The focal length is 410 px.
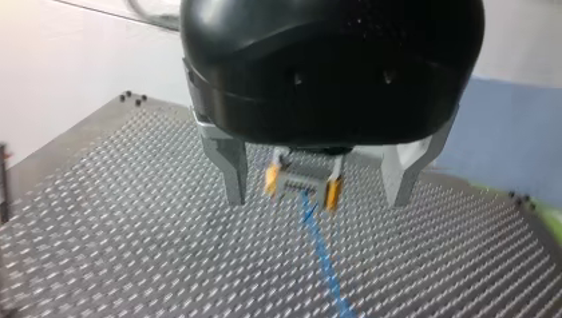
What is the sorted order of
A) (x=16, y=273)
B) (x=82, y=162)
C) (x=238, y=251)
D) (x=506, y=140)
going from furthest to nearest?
(x=506, y=140) → (x=82, y=162) → (x=238, y=251) → (x=16, y=273)

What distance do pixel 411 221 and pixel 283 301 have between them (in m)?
0.29

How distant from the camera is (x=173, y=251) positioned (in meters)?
0.45

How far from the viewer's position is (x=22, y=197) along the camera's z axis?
47.6 centimetres

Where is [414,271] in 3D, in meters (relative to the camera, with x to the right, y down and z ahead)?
(0.172, 0.146, 0.523)

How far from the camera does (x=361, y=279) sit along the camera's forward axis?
48.6cm

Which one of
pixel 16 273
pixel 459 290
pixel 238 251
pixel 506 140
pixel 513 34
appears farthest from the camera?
pixel 513 34

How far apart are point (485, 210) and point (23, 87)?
4.655ft

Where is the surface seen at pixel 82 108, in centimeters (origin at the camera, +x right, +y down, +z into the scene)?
(-66.7, -16.8, 138.2)

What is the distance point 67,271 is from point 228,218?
0.19 metres

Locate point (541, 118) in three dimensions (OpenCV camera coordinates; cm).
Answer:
(63.9, -10.0, 99.9)

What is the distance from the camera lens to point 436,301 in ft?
1.59

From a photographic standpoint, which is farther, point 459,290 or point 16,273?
point 459,290

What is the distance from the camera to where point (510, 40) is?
111.9 cm

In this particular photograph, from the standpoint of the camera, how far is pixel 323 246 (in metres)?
0.52

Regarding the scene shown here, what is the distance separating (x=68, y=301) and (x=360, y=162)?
54.3 cm

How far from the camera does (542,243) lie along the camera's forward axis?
2.171ft

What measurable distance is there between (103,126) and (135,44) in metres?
0.67

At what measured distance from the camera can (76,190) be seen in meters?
0.51

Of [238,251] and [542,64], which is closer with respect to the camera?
[238,251]

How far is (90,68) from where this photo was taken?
4.285ft

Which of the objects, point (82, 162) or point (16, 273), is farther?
point (82, 162)

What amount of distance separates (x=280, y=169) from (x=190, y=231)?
0.19 meters
